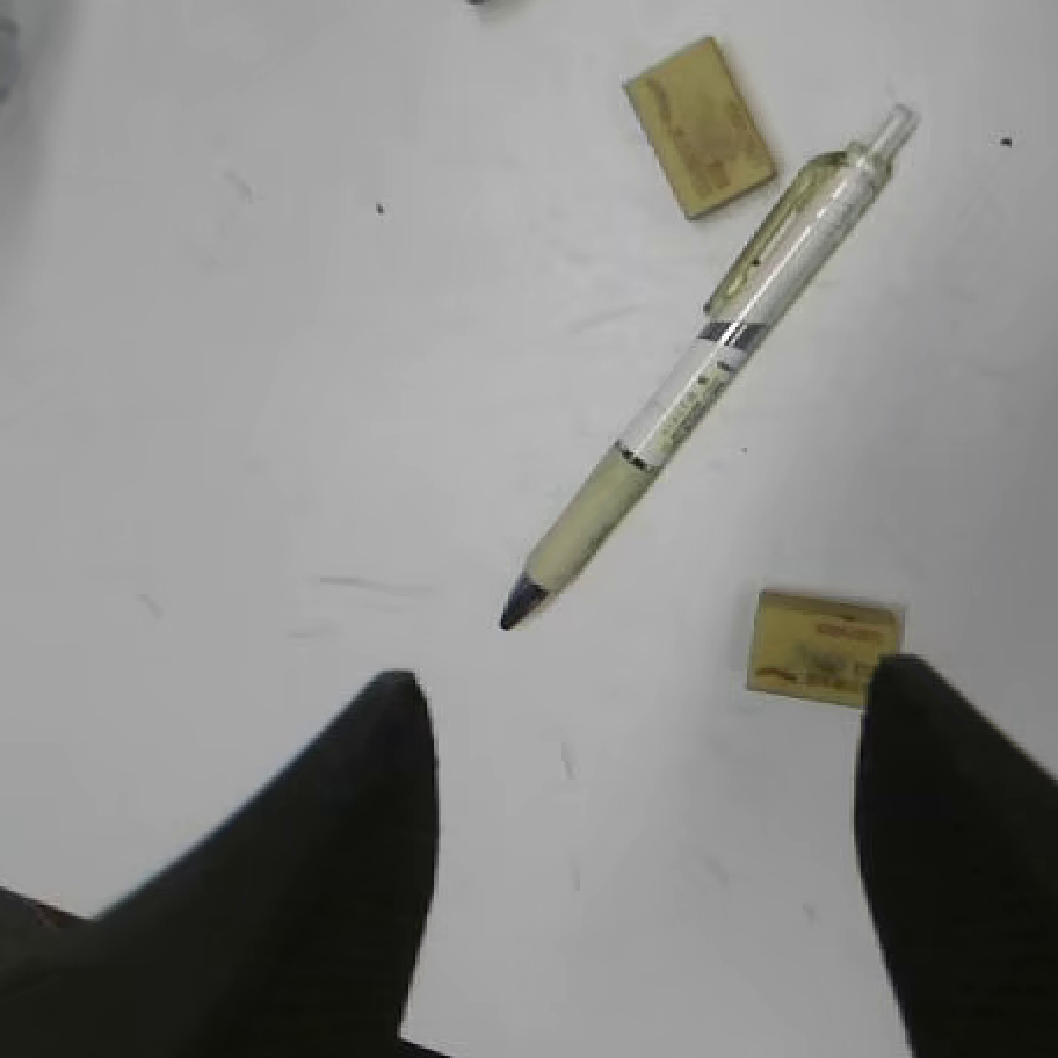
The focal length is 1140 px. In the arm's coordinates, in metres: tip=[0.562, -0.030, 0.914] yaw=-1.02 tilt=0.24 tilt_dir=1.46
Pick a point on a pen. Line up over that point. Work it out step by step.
Pen: at (836, 186)
Spot straight below the gripper: (755, 452)
Gap right in the picture ≈ 0.014 m
Gap up in the picture ≈ 0.058 m
Picture right, in the arm's axes = (cos(yaw), sin(yaw)) = (cos(-1.02), sin(-1.02)) = (0.523, -0.852)
Picture up, in the arm's axes = (-sin(yaw), cos(yaw)) = (0.852, 0.523)
Move = gap right · picture right + gap up · picture up = 0.014 · (0.523, -0.852) + 0.058 · (0.852, 0.523) = (0.057, 0.018) m
New position = tip + move = (0.562, -0.030) + (0.057, 0.018) = (0.619, -0.012) m
Length of the move = √(0.057² + 0.018²) = 0.060 m
Lined up before the move (within 0.02 m)? 0.060 ≥ 0.02, so no
